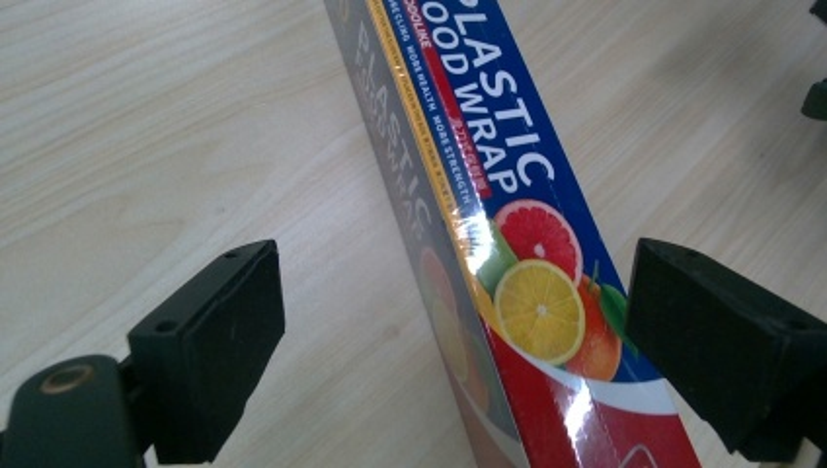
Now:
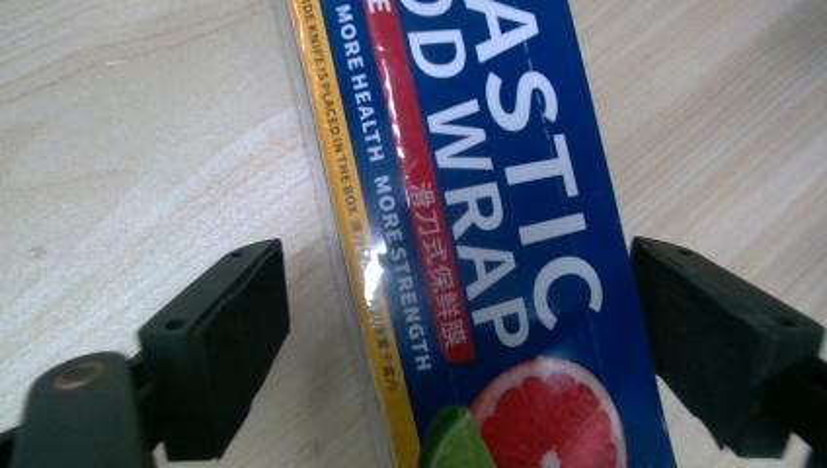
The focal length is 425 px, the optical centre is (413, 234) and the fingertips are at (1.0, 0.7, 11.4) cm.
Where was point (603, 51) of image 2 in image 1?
[548, 83]
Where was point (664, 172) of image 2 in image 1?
[600, 152]
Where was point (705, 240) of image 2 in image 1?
[636, 194]
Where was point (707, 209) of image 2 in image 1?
[634, 174]
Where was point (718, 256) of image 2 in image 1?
[647, 205]
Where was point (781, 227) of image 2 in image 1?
[688, 184]
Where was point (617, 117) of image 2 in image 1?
[563, 121]
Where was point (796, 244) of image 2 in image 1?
[701, 195]
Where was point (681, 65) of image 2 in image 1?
[600, 88]
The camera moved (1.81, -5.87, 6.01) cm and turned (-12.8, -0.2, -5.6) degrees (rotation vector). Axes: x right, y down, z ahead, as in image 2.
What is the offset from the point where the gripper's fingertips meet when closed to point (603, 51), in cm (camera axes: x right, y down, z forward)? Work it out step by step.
Same point in image 1: (548, 83)
Lens distortion: small
Corrected for the turn = (548, 83) rotated by (12.8, 0.2, 5.6) degrees = (585, -19)
Parallax in y = -19 - 51 = -70 px
Pixels from centre = -19 - 234 = -253 px
Depth = (focal length · move down - pixels from centre · move ahead) / parallax = (425 · (-5.87) - (-253) · 6.01) / (-70) = (-2494.75 - (-1520.53)) / (-70) = -974.22 / (-70) = 13.9 cm
Right of the camera = (x - centre x) · depth / focal length = (603 - 413) · 13.9 / 425 = 6.2 cm
Down from the camera = (y - centre y) · depth / focal length = (51 - 234) · 13.9 / 425 = -6.0 cm
Offset = (right, down, depth) - fingertips = (6.2, -6.0, 13.9) - (1.0, 0.7, 11.4) = (5.2, -6.7, 2.5) cm
Between the fingers? no
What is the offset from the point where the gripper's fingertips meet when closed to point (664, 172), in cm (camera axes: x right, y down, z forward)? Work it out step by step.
Same point in image 1: (600, 152)
Lens distortion: small
Corrected for the turn = (600, 152) rotated by (12.8, 0.2, 5.6) degrees = (627, 68)
Parallax in y = 68 - 172 = -104 px
Pixels from centre = 68 - 234 = -166 px
Depth = (focal length · move down - pixels from centre · move ahead) / parallax = (425 · (-5.87) - (-166) · 6.01) / (-104) = (-2494.75 - (-997.66)) / (-104) = -1497.09 / (-104) = 14.4 cm
Right of the camera = (x - centre x) · depth / focal length = (664 - 413) · 14.4 / 425 = 8.5 cm
Down from the camera = (y - centre y) · depth / focal length = (172 - 234) · 14.4 / 425 = -2.1 cm
Offset = (right, down, depth) - fingertips = (8.5, -2.1, 14.4) - (1.0, 0.7, 11.4) = (7.5, -2.8, 3.0) cm
Between the fingers? no
